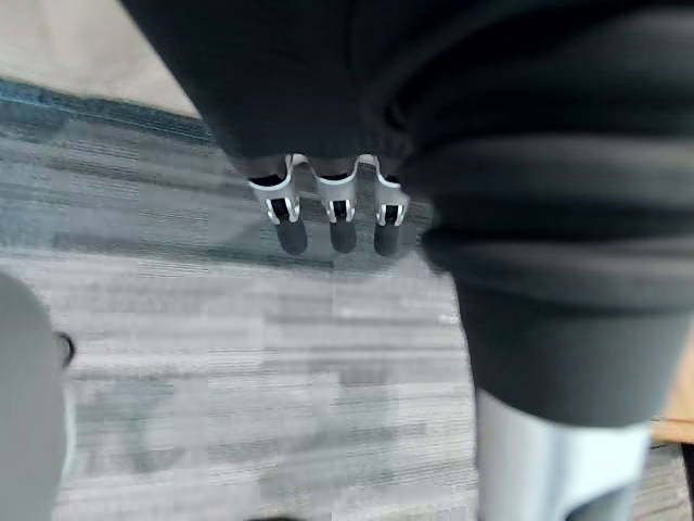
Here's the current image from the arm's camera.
The distance of the surface at (193, 377) from the surface at (325, 297) is about 242 millimetres.
The surface at (405, 431) has a depth from the camera of 619 millimetres.
Between the surface at (193, 377) and the surface at (480, 473), the object deeper in the scene is the surface at (193, 377).
In camera coordinates, the surface at (110, 206) has a depth of 496 millimetres.
